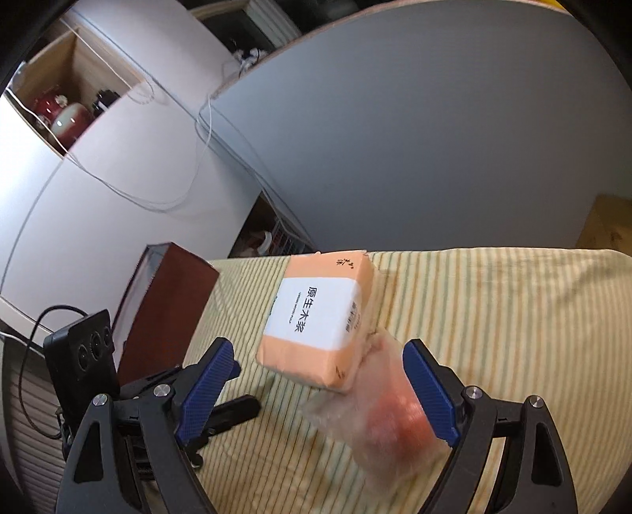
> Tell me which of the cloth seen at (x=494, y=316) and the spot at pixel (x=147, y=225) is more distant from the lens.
spot at pixel (x=147, y=225)
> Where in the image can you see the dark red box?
(x=166, y=312)
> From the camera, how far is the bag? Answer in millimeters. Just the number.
138
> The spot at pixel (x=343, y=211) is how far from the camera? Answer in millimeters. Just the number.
718
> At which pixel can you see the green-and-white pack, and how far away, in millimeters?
No green-and-white pack in this image
